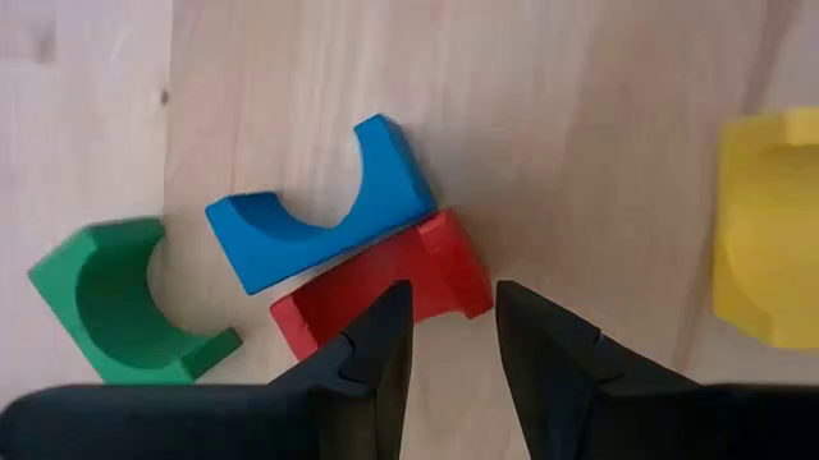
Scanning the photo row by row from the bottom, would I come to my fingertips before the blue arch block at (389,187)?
Yes.
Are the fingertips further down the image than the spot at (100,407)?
No.
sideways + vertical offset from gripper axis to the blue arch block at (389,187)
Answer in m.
It's 0.016m left and 0.029m up in the gripper's frame.
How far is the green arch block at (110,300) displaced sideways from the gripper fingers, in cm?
That's 11.4cm left.
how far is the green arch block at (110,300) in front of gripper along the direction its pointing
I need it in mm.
It's 28mm.
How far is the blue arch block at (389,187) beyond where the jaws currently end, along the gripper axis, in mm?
I'd say 14mm.
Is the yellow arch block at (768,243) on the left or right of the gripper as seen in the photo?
Hmm, right.
